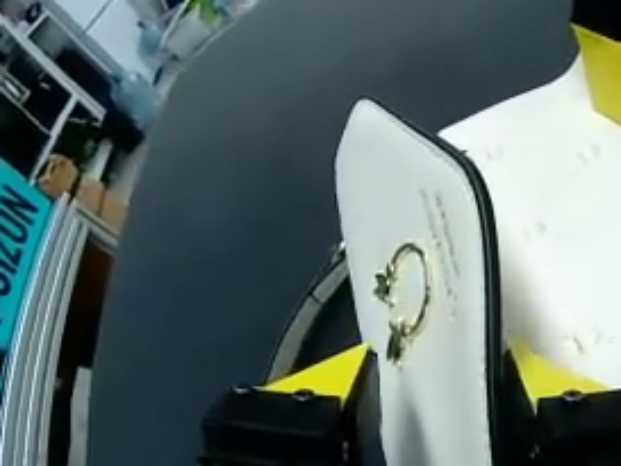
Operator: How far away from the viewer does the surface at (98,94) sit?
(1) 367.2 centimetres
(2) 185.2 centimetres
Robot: 1
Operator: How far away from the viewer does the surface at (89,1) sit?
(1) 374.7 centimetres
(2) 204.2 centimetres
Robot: 1
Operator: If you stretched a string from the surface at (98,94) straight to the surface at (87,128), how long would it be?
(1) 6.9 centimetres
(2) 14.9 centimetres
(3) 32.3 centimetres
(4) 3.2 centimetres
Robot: 3
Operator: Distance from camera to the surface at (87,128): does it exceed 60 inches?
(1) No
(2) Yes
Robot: 2
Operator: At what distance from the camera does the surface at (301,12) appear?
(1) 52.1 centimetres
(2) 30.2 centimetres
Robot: 1
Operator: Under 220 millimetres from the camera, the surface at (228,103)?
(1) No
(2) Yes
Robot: 1
